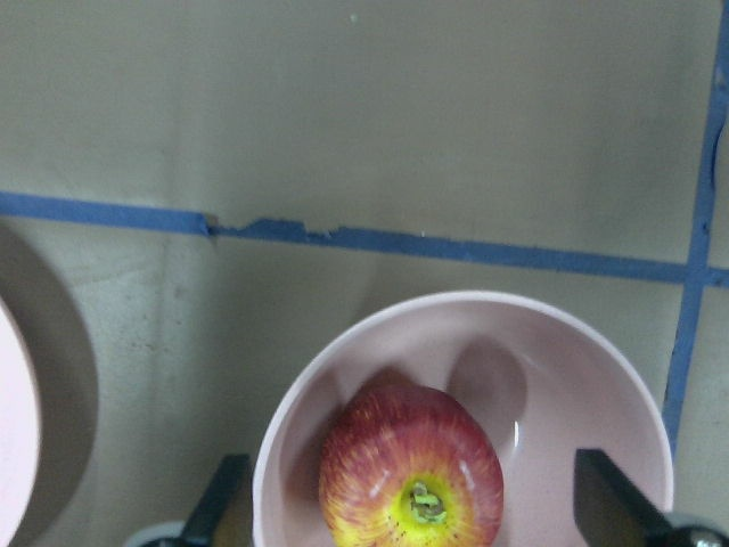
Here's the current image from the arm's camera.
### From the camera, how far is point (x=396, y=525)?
Maybe 0.184 m.

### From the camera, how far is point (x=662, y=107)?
Maybe 0.246 m.

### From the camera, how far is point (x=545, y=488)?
Maybe 0.254 m.

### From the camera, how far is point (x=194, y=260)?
Maybe 0.238 m.

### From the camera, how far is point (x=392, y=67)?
Maybe 0.236 m.

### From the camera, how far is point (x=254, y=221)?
Maybe 0.238 m.

